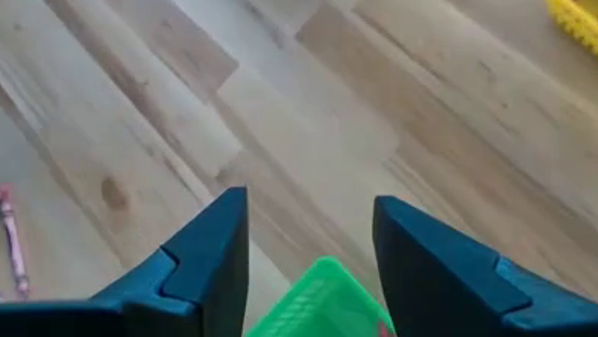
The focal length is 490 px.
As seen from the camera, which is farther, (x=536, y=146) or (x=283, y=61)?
(x=283, y=61)

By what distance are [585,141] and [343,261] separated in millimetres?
172

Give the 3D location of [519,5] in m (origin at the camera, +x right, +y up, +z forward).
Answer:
(0.150, 0.112, 0.333)

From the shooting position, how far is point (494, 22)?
337mm

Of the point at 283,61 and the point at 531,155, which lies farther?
the point at 283,61

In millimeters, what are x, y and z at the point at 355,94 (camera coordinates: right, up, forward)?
(41, 54, 360)

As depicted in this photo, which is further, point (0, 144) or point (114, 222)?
point (0, 144)

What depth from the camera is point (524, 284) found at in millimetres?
70

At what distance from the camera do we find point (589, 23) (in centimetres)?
27.0

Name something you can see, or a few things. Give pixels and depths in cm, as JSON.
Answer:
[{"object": "green bin", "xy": [292, 308], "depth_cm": 31.0}]

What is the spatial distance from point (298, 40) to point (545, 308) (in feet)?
1.108

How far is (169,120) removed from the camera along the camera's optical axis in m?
0.403

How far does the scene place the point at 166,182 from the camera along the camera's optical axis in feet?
1.303

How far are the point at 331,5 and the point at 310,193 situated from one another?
145 millimetres

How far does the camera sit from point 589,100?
1.033 feet

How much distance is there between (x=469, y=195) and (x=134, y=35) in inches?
12.07

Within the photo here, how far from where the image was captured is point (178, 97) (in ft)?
1.324

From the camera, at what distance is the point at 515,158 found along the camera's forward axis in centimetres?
32.4
